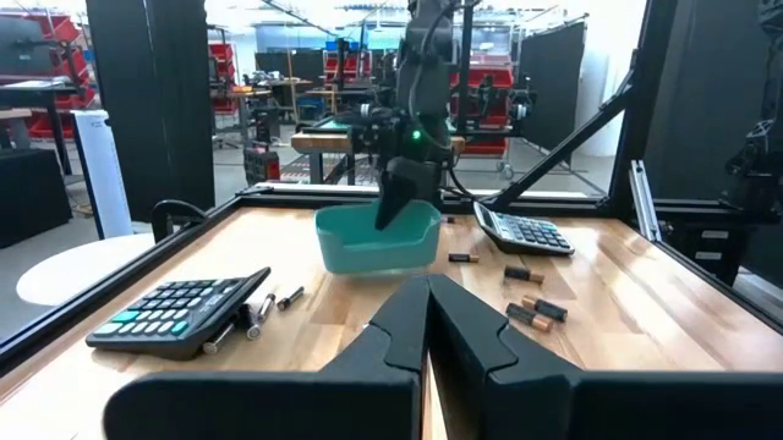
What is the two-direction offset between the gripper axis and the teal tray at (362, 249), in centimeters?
The alignment correction needed for the teal tray at (362, 249) in gripper coordinates is 5 centimeters to the left and 14 centimeters down.

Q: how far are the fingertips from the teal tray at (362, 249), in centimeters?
Approximately 37 centimeters.

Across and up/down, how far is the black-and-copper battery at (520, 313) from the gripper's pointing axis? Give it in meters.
Go 0.12 meters to the right and 0.18 meters down.

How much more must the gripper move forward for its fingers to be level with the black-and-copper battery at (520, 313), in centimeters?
27 centimeters ahead.

